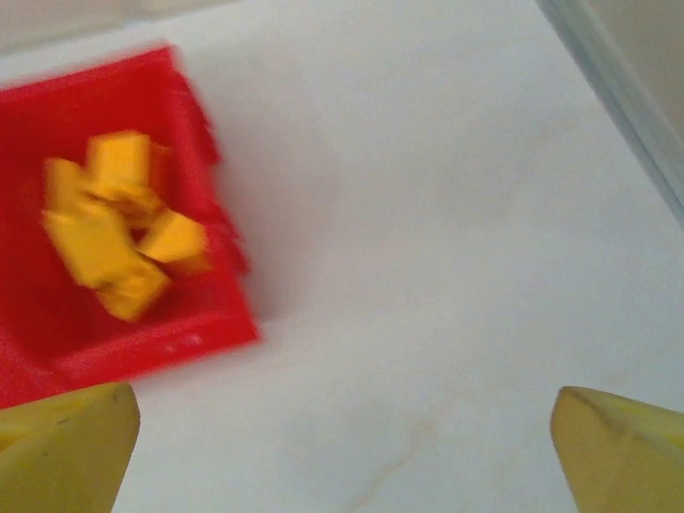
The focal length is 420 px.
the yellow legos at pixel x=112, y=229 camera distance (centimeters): 23.6
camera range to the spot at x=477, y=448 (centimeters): 23.2
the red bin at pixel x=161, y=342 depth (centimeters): 22.0
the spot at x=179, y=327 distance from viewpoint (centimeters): 21.9
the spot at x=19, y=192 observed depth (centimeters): 23.3
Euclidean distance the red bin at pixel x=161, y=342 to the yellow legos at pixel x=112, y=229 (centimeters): 7.2
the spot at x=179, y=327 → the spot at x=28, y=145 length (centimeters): 15.1
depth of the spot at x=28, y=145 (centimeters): 25.1
